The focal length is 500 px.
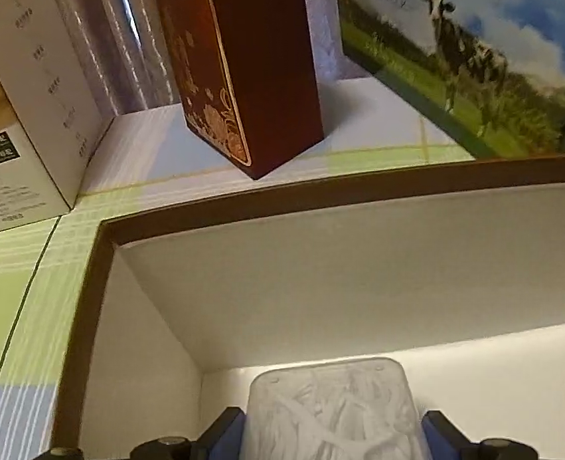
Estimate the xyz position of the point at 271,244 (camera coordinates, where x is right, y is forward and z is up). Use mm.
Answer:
(-4, 183, -5)

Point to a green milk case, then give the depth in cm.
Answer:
(482, 30), 26.3 cm

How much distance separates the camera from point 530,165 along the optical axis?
158mm

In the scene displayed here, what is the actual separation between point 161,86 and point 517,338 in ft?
3.861

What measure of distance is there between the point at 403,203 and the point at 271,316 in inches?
3.18

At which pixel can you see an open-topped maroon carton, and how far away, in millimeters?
[249,70], 297 millimeters

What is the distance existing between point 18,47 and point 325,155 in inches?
9.57

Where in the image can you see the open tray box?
(454, 250)

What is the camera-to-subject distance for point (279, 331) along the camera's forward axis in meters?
0.223

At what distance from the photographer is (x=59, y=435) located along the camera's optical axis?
12.2 centimetres

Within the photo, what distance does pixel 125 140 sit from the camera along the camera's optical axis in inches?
16.82

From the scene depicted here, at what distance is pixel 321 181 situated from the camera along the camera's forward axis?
0.167m

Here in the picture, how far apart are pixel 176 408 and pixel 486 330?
5.99 inches

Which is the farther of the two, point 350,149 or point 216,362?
point 350,149

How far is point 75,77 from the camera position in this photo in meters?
0.399

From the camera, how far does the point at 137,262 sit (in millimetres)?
185

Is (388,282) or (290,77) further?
(290,77)

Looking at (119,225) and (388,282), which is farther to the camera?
(388,282)

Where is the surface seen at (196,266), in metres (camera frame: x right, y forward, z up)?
(-0.033, 0.189, -0.013)

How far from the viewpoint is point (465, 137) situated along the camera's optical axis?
1.094 ft
